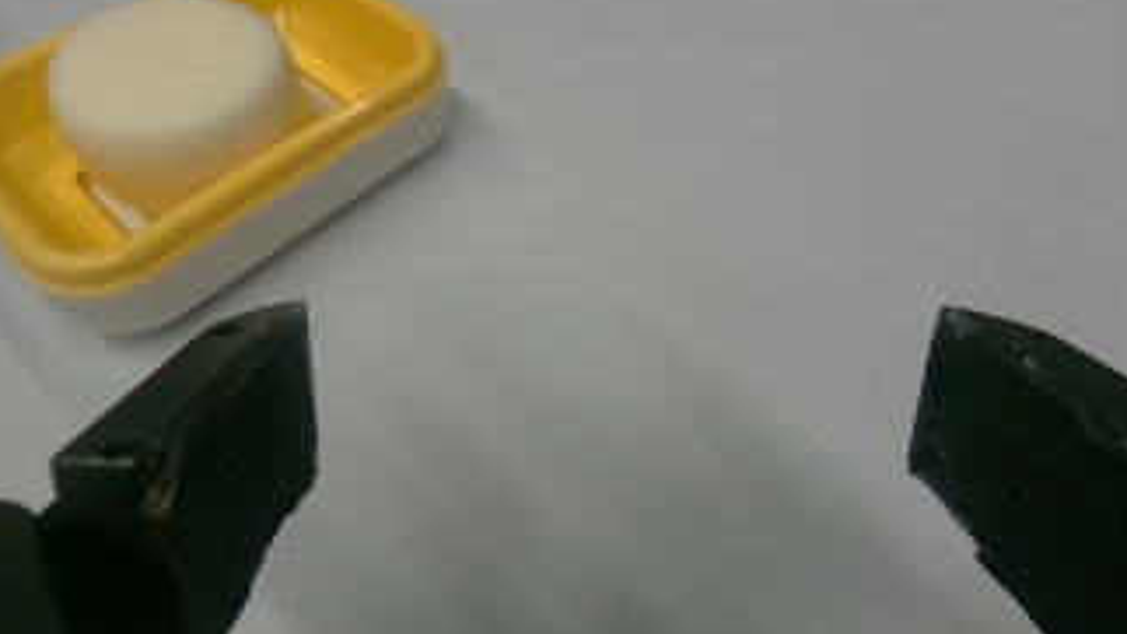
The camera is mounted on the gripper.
the round cream soap bar width estimate:
6.2 centimeters.
